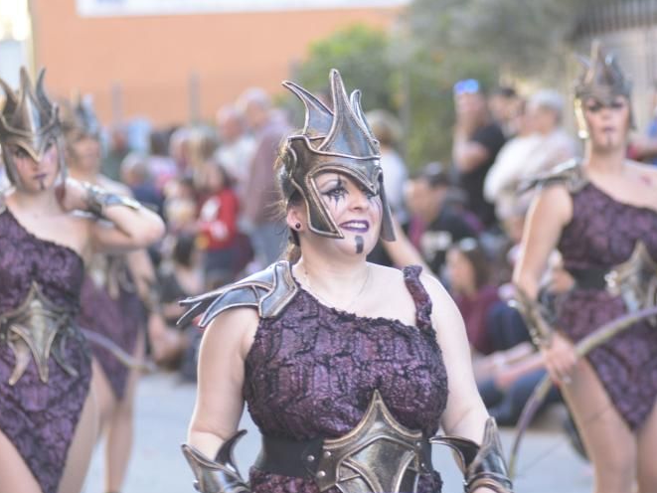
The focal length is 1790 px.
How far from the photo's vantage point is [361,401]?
441 centimetres

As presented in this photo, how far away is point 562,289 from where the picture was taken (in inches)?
295

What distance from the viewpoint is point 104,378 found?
9.52m

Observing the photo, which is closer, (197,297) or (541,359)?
(197,297)

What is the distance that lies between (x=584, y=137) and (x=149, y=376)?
1035cm

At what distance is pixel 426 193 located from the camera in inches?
549

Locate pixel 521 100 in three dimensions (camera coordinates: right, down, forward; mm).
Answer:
(1627, -1229, 15115)

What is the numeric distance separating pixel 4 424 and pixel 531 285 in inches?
88.3

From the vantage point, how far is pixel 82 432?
6.57 metres

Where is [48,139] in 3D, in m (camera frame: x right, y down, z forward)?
(-1.04, -0.40, 6.71)

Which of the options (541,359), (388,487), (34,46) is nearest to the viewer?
(388,487)

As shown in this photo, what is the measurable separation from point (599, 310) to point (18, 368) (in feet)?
7.71

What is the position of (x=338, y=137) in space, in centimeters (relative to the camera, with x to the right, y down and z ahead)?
(3, -27, 451)

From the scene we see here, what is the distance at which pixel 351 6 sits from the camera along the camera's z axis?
34.2m

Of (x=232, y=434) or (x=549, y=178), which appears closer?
(x=232, y=434)

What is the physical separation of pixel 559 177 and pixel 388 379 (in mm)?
3085

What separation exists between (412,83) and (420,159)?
103 centimetres

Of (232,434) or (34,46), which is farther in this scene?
(34,46)

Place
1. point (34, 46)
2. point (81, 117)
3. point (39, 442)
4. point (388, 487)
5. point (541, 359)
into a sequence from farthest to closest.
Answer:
1. point (34, 46)
2. point (81, 117)
3. point (541, 359)
4. point (39, 442)
5. point (388, 487)

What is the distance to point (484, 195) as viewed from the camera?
15.3 m

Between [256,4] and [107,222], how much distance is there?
2257cm

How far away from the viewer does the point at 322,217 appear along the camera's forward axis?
4.47m

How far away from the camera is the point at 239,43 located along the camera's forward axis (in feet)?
113
